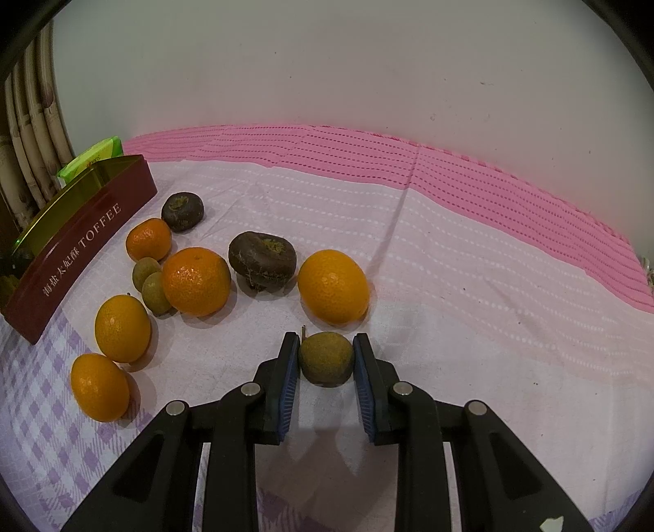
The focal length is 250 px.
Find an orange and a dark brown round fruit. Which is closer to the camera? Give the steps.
Orange: at (332, 285), depth ~ 12.0 cm
Dark brown round fruit: at (182, 211), depth ~ 17.7 cm
Comparison: 12.0 < 17.7
Closer to the camera: orange
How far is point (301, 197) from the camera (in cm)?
21.4
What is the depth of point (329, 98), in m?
0.299
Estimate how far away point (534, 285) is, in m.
0.153
